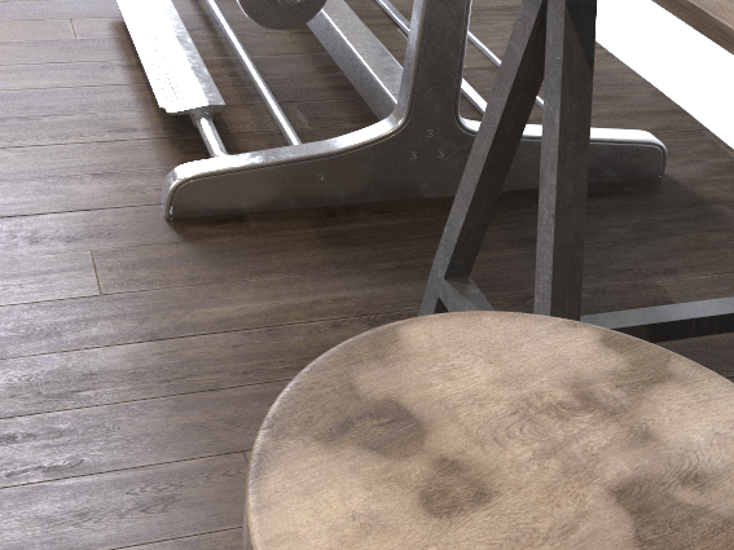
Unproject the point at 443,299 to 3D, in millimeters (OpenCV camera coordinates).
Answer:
(87, 27, 1331)

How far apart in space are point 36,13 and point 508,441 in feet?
6.50

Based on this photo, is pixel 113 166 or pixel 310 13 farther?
pixel 113 166

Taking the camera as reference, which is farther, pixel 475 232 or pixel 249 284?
pixel 249 284

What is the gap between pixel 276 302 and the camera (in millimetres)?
1574

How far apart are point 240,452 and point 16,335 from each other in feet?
1.14

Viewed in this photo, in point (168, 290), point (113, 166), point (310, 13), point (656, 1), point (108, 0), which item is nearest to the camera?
point (656, 1)

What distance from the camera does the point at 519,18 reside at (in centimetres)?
108

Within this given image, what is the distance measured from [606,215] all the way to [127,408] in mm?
871

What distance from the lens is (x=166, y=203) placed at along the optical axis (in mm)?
1701

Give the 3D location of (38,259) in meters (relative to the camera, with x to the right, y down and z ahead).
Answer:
(-0.46, -0.02, 1.60)

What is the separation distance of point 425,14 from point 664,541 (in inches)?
47.7

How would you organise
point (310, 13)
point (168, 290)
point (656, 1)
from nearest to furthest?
1. point (656, 1)
2. point (168, 290)
3. point (310, 13)

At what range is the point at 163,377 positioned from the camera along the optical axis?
1.42m

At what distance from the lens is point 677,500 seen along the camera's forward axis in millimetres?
586

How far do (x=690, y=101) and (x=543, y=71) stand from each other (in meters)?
1.22

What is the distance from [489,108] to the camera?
116 centimetres

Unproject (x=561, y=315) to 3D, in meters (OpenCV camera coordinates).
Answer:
(0.18, 0.04, 1.10)

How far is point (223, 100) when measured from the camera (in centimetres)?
189

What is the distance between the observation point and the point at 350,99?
214 cm

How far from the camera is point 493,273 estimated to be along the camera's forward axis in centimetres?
169

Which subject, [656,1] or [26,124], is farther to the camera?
[26,124]

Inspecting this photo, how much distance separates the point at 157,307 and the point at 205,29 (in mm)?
986
